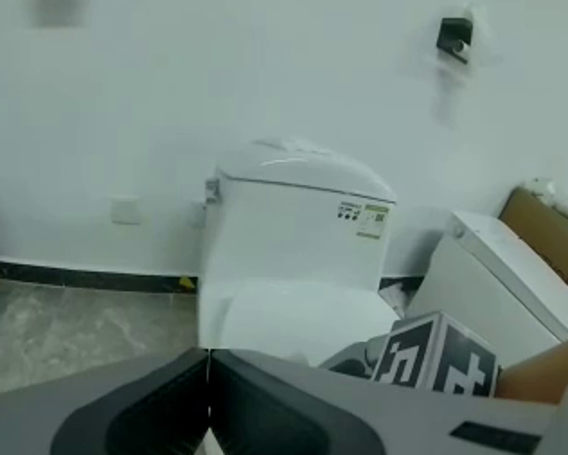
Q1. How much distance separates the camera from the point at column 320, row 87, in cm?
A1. 73.6 cm

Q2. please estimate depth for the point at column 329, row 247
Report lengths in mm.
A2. 590 mm

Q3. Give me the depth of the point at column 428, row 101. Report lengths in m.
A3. 0.878 m

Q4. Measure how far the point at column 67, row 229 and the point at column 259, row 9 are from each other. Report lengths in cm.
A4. 87.9 cm

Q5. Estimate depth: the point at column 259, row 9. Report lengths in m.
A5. 0.574 m

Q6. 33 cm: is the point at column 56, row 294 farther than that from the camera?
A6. yes

